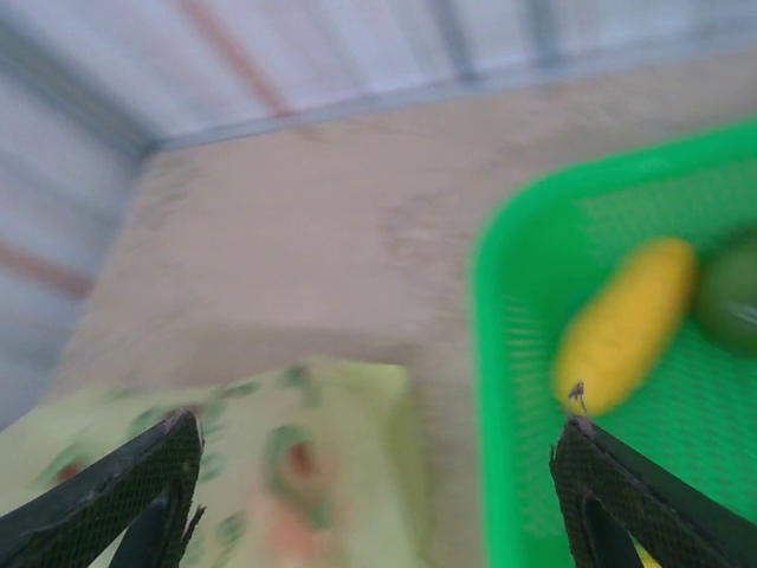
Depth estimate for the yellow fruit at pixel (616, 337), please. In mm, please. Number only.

272

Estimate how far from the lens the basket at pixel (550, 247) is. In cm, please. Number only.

30.2

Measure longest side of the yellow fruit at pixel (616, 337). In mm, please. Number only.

121

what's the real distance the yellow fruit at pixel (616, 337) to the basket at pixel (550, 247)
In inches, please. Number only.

2.7

